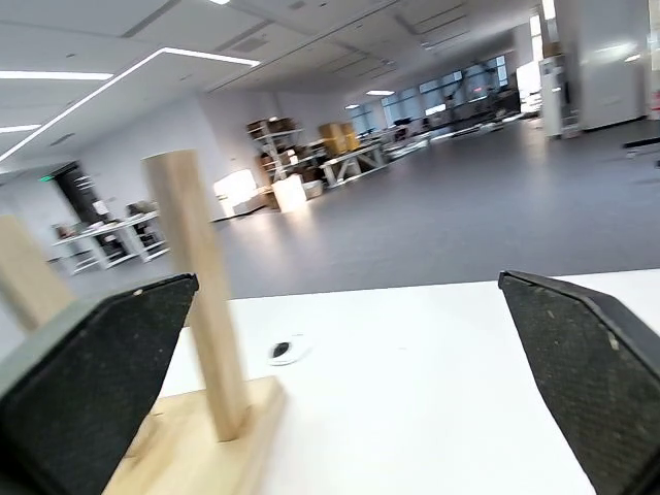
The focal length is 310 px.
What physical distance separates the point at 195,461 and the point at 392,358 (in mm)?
192

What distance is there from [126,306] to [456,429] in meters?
0.235

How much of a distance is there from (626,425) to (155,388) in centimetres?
9.8

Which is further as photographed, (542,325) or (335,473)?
(335,473)

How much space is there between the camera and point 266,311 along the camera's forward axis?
0.501m

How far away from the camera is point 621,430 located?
2.16 inches

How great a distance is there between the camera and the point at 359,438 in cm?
24.6

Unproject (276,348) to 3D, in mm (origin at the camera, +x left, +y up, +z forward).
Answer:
(84, -109, 397)

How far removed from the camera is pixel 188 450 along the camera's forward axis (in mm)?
265

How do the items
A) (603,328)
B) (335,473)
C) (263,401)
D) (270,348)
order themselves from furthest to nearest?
(270,348) → (263,401) → (335,473) → (603,328)

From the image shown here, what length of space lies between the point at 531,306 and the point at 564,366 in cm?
1.6

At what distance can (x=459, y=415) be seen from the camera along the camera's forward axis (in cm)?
23.9

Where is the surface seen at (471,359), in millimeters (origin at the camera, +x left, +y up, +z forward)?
(-117, -88, 285)

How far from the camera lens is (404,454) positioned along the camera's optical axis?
22.4 cm

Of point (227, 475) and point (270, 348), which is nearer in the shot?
point (227, 475)

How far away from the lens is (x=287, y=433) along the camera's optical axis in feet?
0.893

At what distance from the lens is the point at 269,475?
0.791 feet

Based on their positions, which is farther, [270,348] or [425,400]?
[270,348]

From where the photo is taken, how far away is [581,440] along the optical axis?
65mm

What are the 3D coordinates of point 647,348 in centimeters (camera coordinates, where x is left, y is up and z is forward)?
(-5.1, -1.4, 5.2)

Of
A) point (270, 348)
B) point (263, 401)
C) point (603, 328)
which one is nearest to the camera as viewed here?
point (603, 328)

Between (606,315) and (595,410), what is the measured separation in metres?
0.019

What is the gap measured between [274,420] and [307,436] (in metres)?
0.039
